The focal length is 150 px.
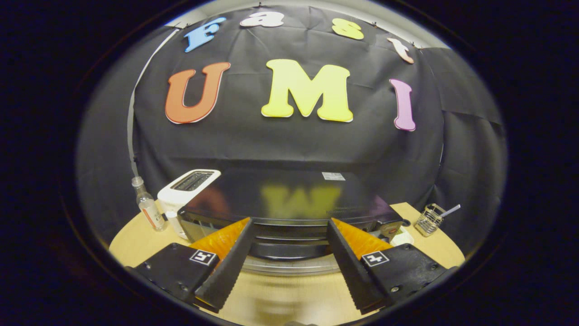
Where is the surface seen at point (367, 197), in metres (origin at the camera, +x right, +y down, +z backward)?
(0.132, 0.065, -0.230)

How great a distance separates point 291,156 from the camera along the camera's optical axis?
528 millimetres

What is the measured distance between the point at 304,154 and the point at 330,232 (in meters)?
0.422

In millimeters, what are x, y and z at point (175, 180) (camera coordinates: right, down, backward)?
(-332, 49, -306)

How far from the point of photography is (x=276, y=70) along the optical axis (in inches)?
17.97

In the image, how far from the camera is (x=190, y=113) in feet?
1.442

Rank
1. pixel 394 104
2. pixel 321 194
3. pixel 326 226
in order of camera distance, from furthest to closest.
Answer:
pixel 394 104
pixel 321 194
pixel 326 226

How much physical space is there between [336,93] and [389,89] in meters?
0.299

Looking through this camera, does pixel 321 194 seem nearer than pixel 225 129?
Yes

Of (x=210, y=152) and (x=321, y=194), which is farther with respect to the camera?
(x=210, y=152)

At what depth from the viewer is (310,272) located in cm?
20.7

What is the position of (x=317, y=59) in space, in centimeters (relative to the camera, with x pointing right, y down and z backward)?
(10.4, -52.1, -45.4)

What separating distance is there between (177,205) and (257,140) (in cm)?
36.8

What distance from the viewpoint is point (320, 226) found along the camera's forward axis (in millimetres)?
158

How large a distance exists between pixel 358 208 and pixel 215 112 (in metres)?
0.564

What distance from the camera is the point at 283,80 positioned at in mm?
470

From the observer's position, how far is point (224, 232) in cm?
10.7

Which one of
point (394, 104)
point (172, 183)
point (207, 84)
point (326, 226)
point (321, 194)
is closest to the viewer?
point (326, 226)

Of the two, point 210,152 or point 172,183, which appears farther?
point 210,152

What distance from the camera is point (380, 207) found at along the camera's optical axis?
193 millimetres

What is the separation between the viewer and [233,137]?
0.493 m

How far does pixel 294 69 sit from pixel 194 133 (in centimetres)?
49.5

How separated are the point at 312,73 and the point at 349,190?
0.527m
